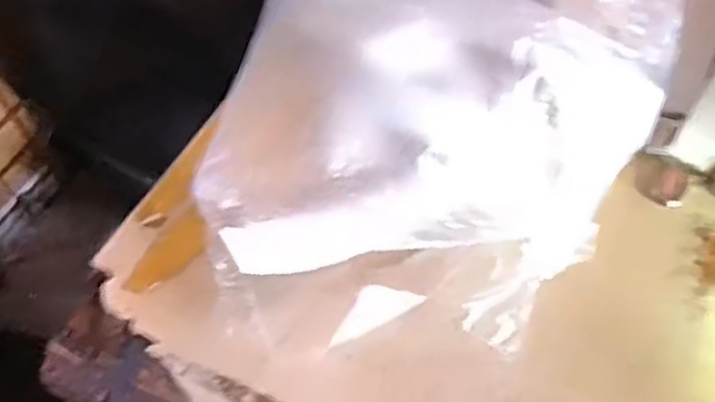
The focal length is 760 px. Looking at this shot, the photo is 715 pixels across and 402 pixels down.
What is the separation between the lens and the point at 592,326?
1.135 ft

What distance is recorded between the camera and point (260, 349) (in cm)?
35.6

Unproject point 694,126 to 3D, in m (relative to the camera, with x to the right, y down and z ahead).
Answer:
(0.180, -0.039, 0.389)

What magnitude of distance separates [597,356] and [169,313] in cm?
19.6

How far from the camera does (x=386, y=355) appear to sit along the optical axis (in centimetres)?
35.6

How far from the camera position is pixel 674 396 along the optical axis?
330mm

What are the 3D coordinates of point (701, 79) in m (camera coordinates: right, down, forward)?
(0.186, -0.065, 0.392)

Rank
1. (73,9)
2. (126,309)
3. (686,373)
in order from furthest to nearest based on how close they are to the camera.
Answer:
(73,9) > (126,309) > (686,373)

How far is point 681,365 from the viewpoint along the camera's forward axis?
335 millimetres

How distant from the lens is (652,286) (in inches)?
14.05

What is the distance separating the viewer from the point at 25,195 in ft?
3.283

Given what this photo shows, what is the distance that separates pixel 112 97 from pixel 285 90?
74.0 cm

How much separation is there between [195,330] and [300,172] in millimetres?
86

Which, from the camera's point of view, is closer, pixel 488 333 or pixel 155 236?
pixel 488 333

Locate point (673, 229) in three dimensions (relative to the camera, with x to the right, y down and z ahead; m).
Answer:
(0.160, 0.015, 0.374)

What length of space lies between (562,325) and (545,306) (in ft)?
0.038

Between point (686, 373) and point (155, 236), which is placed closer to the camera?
point (686, 373)

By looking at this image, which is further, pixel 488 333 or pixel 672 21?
pixel 672 21

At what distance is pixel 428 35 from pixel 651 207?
0.144 metres

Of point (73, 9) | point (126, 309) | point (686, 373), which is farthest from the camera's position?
point (73, 9)

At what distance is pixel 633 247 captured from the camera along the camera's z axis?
0.369 meters

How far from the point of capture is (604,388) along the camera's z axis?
33.4 cm

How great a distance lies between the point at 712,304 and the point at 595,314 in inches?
2.31
